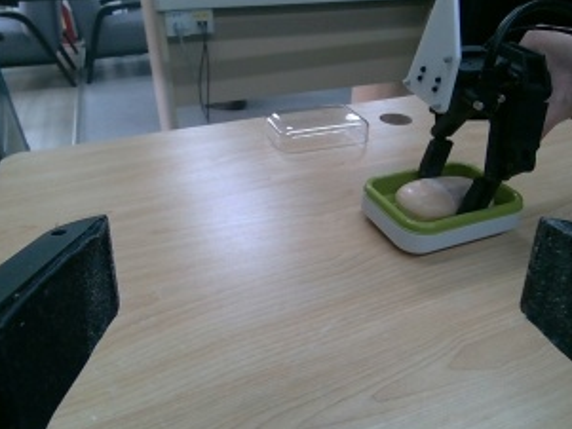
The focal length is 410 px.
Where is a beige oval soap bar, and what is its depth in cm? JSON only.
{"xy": [430, 196], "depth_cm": 37.2}
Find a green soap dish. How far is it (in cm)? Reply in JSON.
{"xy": [422, 238], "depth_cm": 34.9}
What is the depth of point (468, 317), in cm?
30.6
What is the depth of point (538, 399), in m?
0.253
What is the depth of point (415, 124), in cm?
59.9
